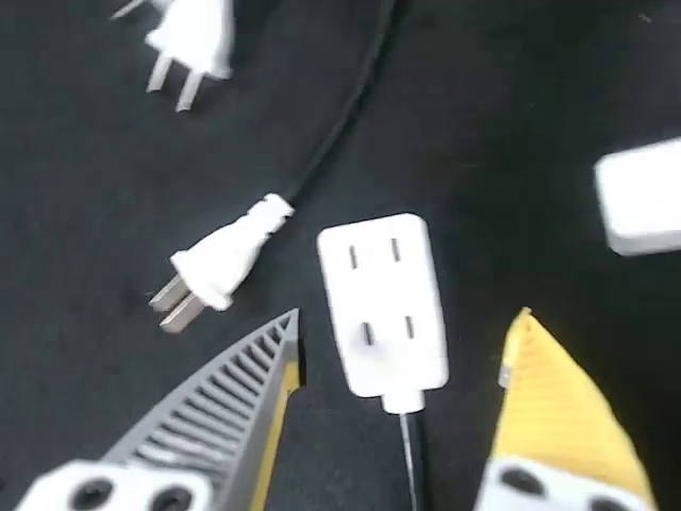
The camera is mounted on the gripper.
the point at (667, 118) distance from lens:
0.14 m
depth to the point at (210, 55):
0.15 m
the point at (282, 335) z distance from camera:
0.11 m
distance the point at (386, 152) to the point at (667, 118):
0.08 m
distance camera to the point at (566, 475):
0.07 m
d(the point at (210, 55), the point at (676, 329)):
0.16 m
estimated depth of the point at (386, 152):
0.15 m
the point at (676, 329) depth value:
0.14 m
